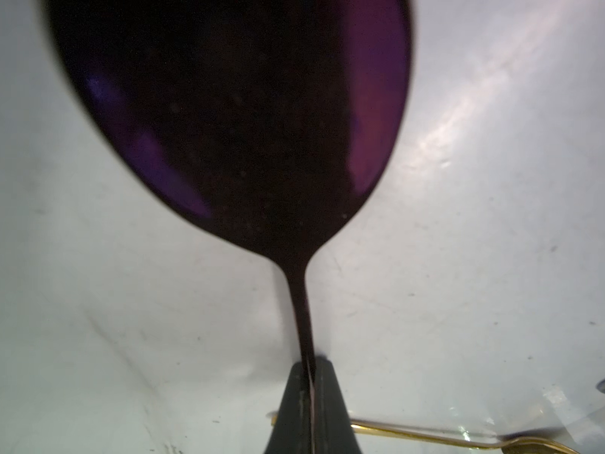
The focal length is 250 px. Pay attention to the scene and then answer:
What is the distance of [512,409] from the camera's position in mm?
138

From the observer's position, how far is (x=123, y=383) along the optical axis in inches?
3.56

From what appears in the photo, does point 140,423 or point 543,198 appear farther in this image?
point 140,423

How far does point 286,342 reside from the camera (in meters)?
0.082

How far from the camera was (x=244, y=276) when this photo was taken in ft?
0.208

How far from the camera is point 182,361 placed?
8.4cm

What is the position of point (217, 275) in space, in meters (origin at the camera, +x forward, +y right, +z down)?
(0.063, -0.021, 0.011)

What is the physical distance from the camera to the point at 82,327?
71 mm

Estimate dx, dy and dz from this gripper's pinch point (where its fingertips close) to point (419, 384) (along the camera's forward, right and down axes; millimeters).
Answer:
(12, 48, 12)

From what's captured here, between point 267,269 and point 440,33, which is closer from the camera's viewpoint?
point 440,33

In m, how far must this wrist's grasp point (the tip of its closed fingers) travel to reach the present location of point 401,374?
0.038

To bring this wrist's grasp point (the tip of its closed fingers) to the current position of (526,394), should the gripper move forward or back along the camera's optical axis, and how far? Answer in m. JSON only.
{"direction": "forward", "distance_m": 0.030}

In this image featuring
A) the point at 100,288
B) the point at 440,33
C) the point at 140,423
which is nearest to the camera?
the point at 440,33

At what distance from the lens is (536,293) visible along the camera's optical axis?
75mm

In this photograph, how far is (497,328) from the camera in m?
0.085

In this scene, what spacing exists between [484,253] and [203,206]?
6.8 centimetres

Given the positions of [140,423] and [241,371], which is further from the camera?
[140,423]

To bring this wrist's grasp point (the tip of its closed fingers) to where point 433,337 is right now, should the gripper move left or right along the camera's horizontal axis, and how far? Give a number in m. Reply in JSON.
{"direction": "right", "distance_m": 0.043}

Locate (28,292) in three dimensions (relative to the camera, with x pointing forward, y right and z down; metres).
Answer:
(0.061, -0.065, 0.014)

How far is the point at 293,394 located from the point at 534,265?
2.96 inches

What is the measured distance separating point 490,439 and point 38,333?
0.253m

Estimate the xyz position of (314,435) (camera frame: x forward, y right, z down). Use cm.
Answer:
(7.1, 0.3, 5.5)

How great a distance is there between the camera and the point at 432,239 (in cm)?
6.0

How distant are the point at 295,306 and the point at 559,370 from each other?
128mm

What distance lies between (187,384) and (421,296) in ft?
0.286

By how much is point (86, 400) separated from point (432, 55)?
0.143 m

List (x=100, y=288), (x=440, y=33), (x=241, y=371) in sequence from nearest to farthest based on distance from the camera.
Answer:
(x=440, y=33)
(x=100, y=288)
(x=241, y=371)
